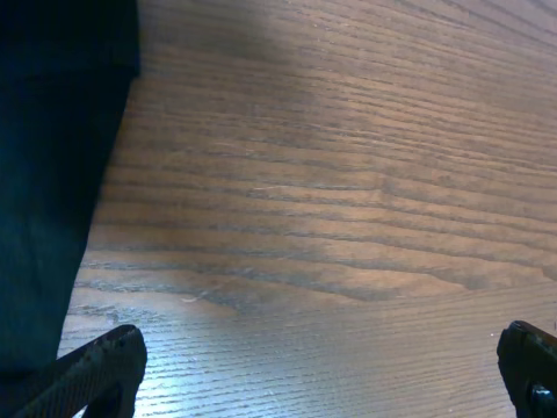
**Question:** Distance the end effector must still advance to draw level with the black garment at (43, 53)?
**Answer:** approx. 4 inches

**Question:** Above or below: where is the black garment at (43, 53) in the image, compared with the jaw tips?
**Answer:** above

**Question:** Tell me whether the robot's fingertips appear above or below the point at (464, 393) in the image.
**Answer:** above

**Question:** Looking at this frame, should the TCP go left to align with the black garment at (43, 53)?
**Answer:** yep

